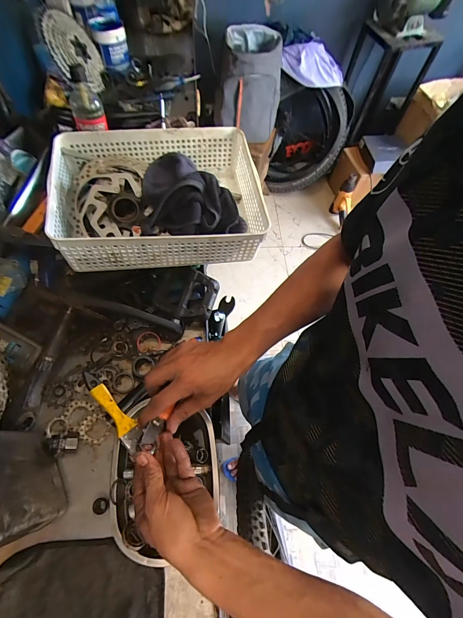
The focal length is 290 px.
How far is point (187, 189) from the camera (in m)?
0.439
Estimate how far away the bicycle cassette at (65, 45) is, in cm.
77.9
